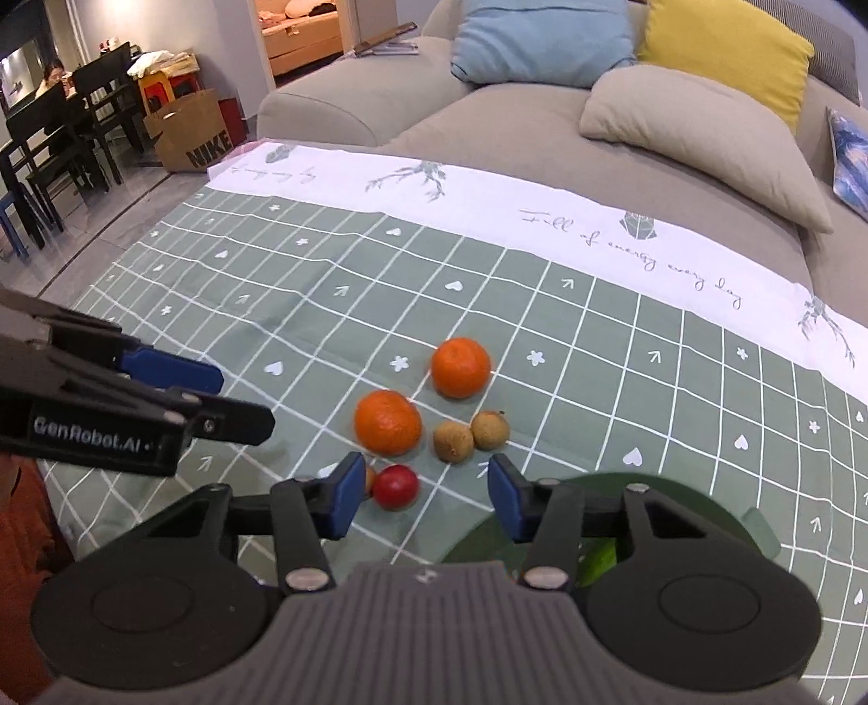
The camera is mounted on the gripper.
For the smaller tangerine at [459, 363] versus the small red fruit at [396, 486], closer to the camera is the small red fruit.
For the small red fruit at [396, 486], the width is 2.8cm.
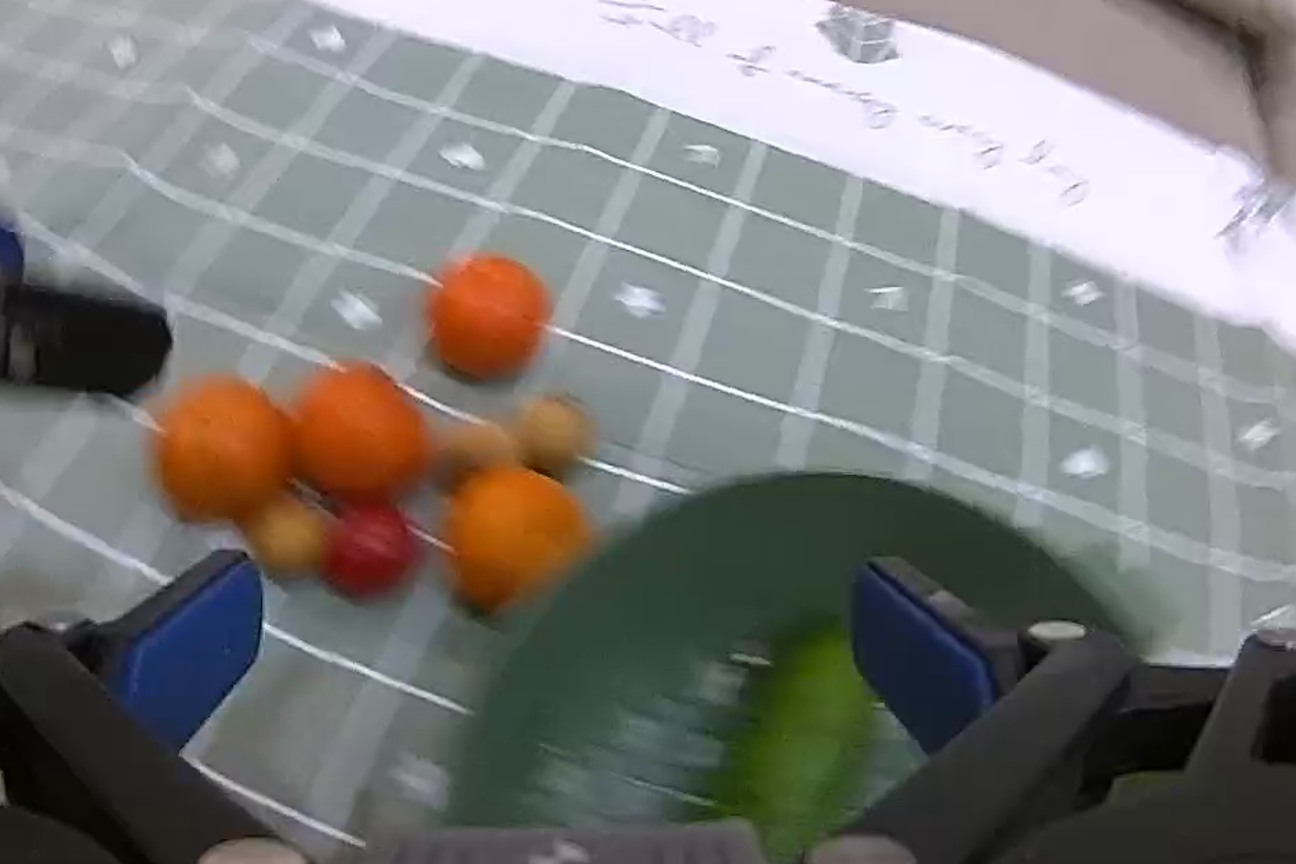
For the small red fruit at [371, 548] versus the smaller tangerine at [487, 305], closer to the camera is the small red fruit.
